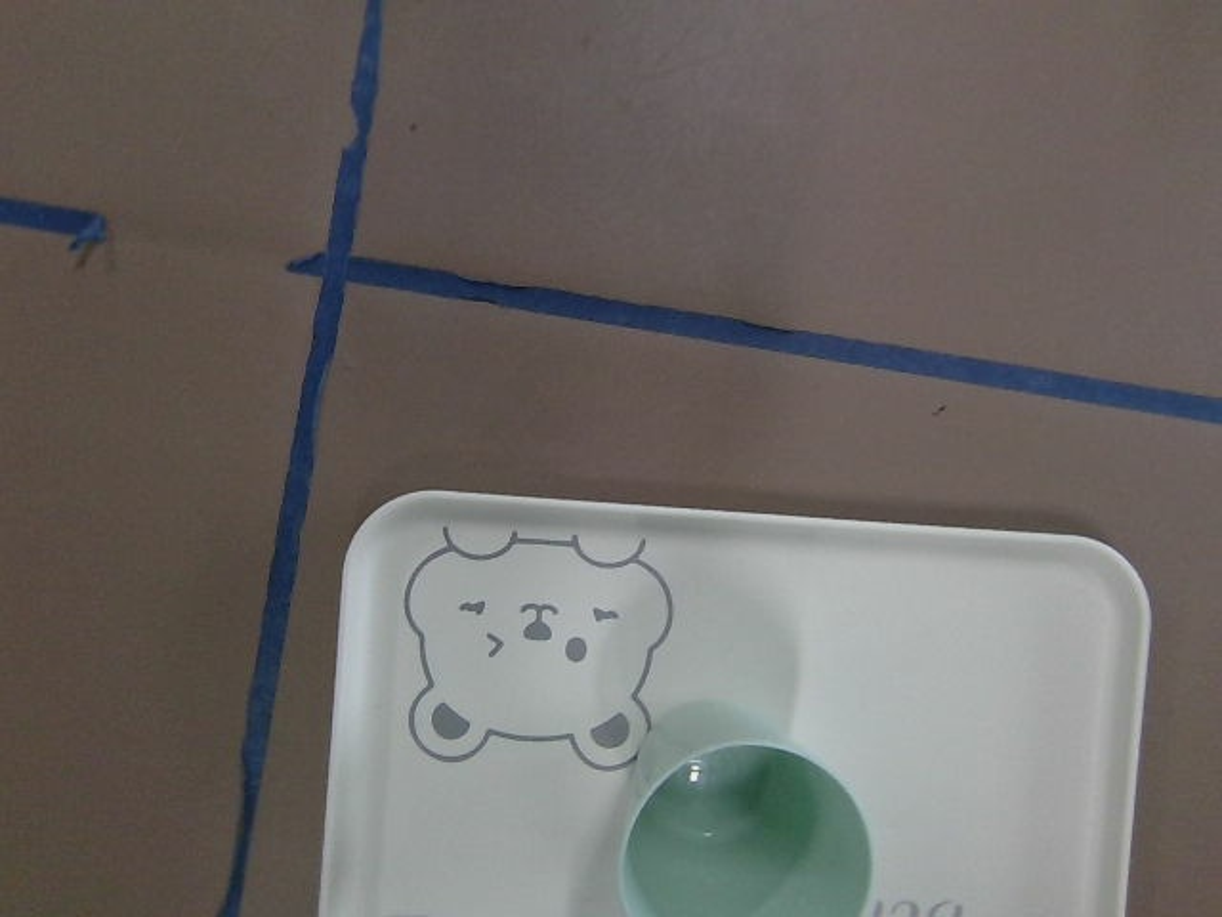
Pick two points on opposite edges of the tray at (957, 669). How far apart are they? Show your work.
True size: about 31.2 cm
Edges: (334, 700), (1134, 757)
Apparent size = sqrt((1134 - 334)^2 + (757 - 700)^2) = 802 px
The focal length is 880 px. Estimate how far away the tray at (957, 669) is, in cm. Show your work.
Depth = focal length * true size / apparent size = 880 * 31.2 / 802 = 34.2 cm
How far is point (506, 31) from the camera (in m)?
0.34
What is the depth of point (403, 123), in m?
0.34
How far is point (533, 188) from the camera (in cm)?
34.2
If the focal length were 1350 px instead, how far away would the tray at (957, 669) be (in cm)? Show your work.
Depth = focal length * true size / apparent size = 1350 * 31.2 / 802 = 52.5 cm
